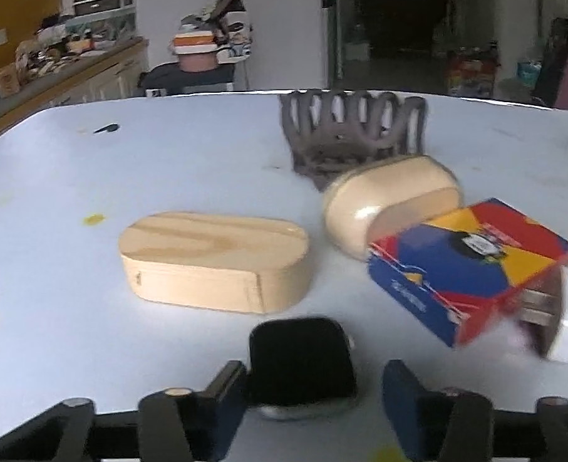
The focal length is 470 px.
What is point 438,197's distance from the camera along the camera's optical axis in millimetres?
218

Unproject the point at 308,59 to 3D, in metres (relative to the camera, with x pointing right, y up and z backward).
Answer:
(0.128, 0.976, -2.545)

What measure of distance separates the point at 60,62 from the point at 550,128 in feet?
7.52

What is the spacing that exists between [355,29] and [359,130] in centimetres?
392.4

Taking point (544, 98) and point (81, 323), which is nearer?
point (81, 323)

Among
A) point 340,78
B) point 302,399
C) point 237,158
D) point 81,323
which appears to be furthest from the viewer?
point 340,78

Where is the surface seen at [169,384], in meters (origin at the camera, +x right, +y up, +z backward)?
(-0.044, -0.058, -0.168)

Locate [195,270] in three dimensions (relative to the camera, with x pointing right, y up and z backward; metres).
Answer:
(-0.037, -0.016, -0.193)

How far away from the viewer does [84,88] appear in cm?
202.0

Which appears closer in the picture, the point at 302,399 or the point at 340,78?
the point at 302,399

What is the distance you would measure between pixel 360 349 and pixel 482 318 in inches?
1.98

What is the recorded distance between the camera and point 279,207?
0.28 meters

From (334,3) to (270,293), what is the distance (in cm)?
304.8

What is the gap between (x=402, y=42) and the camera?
397.9 cm

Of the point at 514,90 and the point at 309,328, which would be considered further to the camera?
the point at 514,90

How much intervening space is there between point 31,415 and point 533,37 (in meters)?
2.70

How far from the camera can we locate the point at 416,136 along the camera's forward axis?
0.27 meters

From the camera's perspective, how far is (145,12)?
2.50m

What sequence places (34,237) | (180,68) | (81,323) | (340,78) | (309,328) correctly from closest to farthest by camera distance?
(309,328) → (81,323) → (34,237) → (180,68) → (340,78)

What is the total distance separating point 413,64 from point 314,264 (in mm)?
3930

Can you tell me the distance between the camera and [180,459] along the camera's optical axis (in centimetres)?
7.3

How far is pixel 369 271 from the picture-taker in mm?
211

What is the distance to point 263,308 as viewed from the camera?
0.639 feet
